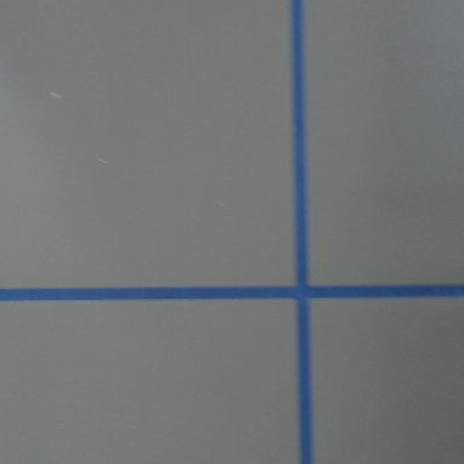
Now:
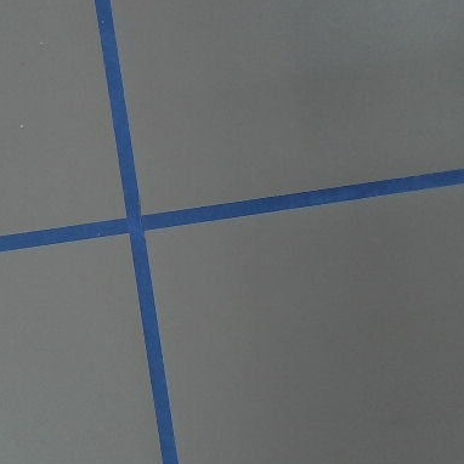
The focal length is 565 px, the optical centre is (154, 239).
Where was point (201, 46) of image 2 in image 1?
[370, 157]
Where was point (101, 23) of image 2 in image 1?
[291, 131]
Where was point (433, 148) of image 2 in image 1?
out of view
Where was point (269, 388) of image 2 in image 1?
[402, 449]
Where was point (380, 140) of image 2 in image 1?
out of view
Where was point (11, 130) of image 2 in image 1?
[210, 204]
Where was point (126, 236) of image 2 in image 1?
[293, 300]
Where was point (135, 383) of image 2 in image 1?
[287, 426]
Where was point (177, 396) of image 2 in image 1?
[322, 444]
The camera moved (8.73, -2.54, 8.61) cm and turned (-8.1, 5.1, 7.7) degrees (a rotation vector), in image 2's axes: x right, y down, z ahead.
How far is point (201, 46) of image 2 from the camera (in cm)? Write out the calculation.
Same point in image 1: (370, 157)
Lens distortion: small
With the camera's turn undone = (370, 157) rotated by (8.1, -5.1, -7.7) degrees = (302, 52)
Parallax in x = 302 − 201 = 101 px
Pixels from centre = 302 − 154 = 148 px
Depth = (focal length × move right − pixels from centre × move ahead) / parallax = (565 × 8.73 − 148 × 8.61) / 101 = (4932.45 − 1274.28) / 101 = 3658.17 / 101 = 36.2 cm
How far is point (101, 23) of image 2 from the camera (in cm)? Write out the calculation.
Same point in image 1: (291, 131)
Lens distortion: small
With the camera's turn undone = (291, 131) rotated by (8.1, -5.1, -7.7) degrees = (222, 33)
Parallax in x = 222 − 101 = 121 px
Pixels from centre = 222 − 154 = 68 px
Depth = (focal length × move right − pixels from centre × move ahead) / parallax = (565 × 8.73 − 68 × 8.61) / 121 = (4932.45 − 585.48) / 121 = 4346.97 / 121 = 35.9 cm
